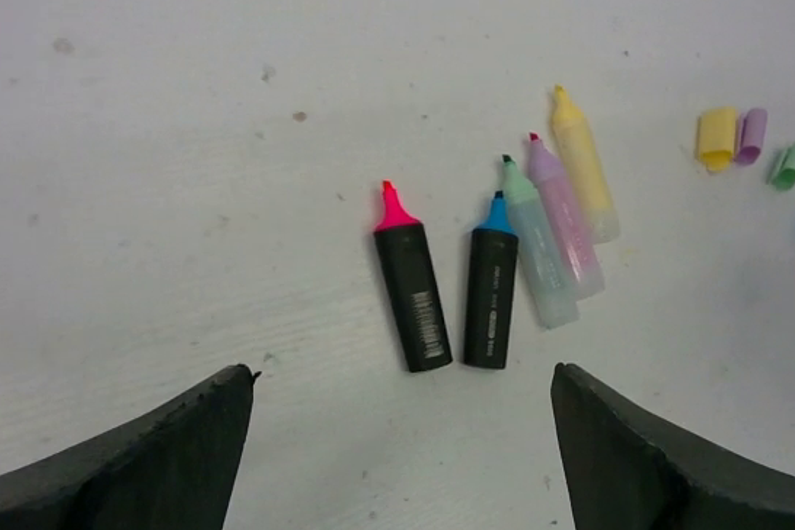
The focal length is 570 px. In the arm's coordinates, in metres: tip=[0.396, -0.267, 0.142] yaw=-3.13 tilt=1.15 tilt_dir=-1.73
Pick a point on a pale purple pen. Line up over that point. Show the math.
Pale purple pen: pixel (546, 172)
Spot straight below the gripper: (321, 404)
Gap right in the image ≈ 0.121 m
Gap up in the image ≈ 0.136 m
Image right, in the arm's axes = (cos(yaw), sin(yaw)) = (cos(-3.13), sin(-3.13)) = (-1.000, -0.012)
Image up, in the arm's axes = (-sin(yaw), cos(yaw)) = (0.012, -1.000)
Move = gap right · image right + gap up · image up = 0.121 · (-1.000, -0.012) + 0.136 · (0.012, -1.000) = (-0.119, -0.137) m
Target = tip + move = (0.396, -0.267) + (-0.119, -0.137) = (0.277, -0.404) m
Length of the move = √((-0.119)² + (-0.137)²) = 0.181 m
Already lined up (within 0.02 m)? 0.181 ≥ 0.02, so no
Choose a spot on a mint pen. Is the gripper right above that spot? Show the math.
Mint pen: pixel (551, 284)
Spot straight below the gripper: (321, 404)
Gap right in the image ≈ 0.120 m
Gap up in the image ≈ 0.068 m
Image right, in the arm's axes = (cos(yaw), sin(yaw)) = (cos(-3.13), sin(-3.13)) = (-1.000, -0.012)
Image up, in the arm's axes = (-sin(yaw), cos(yaw)) = (0.012, -1.000)
Move = gap right · image right + gap up · image up = 0.120 · (-1.000, -0.012) + 0.068 · (0.012, -1.000) = (-0.119, -0.069) m
Target = tip + move = (0.396, -0.267) + (-0.119, -0.069) = (0.277, -0.336) m
Length of the move = √((-0.119)² + (-0.069)²) = 0.138 m
Lined up (within 0.02 m)? 0.138 ≥ 0.02, so no
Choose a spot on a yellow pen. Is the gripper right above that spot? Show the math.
Yellow pen: pixel (570, 124)
Spot straight below the gripper: (321, 404)
Gap right in the image ≈ 0.139 m
Gap up in the image ≈ 0.171 m
Image right, in the arm's axes = (cos(yaw), sin(yaw)) = (cos(-3.13), sin(-3.13)) = (-1.000, -0.012)
Image up, in the arm's axes = (-sin(yaw), cos(yaw)) = (0.012, -1.000)
Move = gap right · image right + gap up · image up = 0.139 · (-1.000, -0.012) + 0.171 · (0.012, -1.000) = (-0.137, -0.173) m
Target = tip + move = (0.396, -0.267) + (-0.137, -0.173) = (0.259, -0.440) m
Length of the move = √((-0.137)² + (-0.173)²) = 0.221 m
Lined up (within 0.02 m)? 0.221 ≥ 0.02, so no
